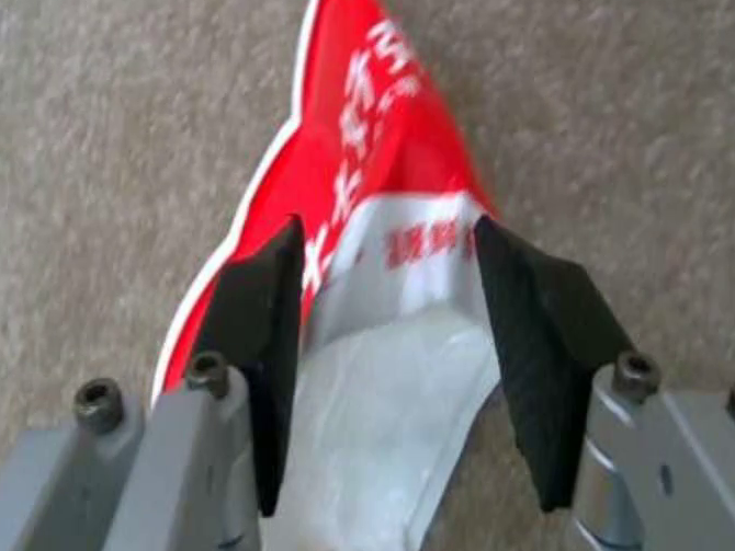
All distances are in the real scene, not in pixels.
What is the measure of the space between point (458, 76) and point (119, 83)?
0.183 metres

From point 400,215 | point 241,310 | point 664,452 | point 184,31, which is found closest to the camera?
point 664,452

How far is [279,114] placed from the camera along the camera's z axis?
0.745 feet

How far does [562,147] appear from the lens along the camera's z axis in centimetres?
17.6

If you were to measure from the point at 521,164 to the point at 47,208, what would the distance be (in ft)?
0.857

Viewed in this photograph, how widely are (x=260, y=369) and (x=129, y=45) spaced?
23.5 centimetres

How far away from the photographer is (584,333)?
0.094 m

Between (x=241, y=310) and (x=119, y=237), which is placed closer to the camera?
(x=241, y=310)

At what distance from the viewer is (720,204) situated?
0.511ft

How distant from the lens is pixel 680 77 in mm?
161

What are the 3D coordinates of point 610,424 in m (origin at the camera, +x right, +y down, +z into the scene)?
(0.038, 0.017, 0.084)

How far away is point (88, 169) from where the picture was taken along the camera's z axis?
0.282 m

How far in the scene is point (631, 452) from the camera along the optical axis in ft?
0.268

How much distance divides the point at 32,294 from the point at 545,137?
284mm

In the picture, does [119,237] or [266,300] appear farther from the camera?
[119,237]

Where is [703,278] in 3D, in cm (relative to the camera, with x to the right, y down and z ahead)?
(9.8, 0.1, 15.7)

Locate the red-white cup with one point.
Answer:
[362,199]

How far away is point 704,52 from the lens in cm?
15.9
